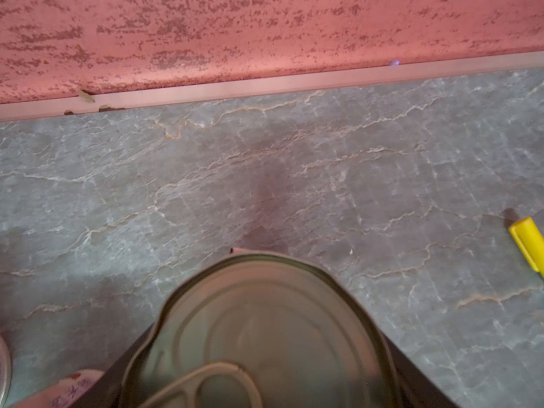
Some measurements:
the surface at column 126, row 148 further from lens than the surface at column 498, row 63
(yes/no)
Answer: No
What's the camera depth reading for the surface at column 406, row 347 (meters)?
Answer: About 0.166 m
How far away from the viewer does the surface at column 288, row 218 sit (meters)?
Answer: About 0.185 m
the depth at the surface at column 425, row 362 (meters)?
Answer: About 0.164 m
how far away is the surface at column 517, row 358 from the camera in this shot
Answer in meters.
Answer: About 0.168 m
